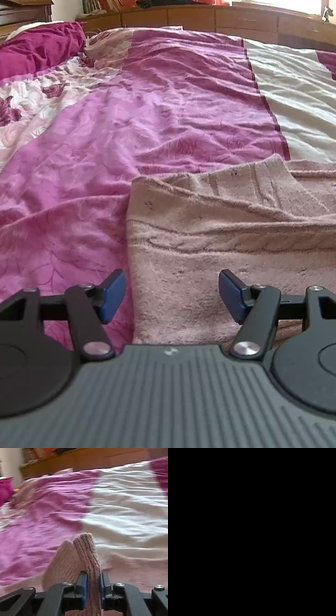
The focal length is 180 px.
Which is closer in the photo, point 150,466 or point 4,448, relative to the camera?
point 150,466

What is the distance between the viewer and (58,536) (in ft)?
1.741

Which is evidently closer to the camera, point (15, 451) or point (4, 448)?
point (4, 448)

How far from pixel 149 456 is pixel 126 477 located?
1430mm

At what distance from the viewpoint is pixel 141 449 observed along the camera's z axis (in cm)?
191.1

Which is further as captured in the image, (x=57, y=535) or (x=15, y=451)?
(x=15, y=451)

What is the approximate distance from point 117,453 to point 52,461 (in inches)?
33.02

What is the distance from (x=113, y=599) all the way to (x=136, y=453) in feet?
7.159

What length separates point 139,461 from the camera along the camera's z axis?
77.20 inches

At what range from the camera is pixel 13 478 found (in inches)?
85.10

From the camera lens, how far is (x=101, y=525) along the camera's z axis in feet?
1.574

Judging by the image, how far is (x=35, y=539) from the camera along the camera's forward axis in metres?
0.564

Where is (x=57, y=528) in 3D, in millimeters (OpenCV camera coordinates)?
(-87, -12, 590)

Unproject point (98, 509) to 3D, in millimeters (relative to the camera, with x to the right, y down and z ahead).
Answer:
(50, -79, 613)

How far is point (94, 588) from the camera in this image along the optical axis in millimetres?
125

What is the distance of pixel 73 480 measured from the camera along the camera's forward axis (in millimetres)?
1019

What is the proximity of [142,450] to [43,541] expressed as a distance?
6.234 ft

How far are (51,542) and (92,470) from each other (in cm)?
65.6

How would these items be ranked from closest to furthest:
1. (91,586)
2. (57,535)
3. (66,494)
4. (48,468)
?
1. (91,586)
2. (57,535)
3. (66,494)
4. (48,468)

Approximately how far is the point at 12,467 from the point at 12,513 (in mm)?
1459

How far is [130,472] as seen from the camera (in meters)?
0.819

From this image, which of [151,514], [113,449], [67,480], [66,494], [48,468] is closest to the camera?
[151,514]

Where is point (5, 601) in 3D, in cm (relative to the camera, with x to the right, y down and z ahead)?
(-3.9, 3.4, 7.7)
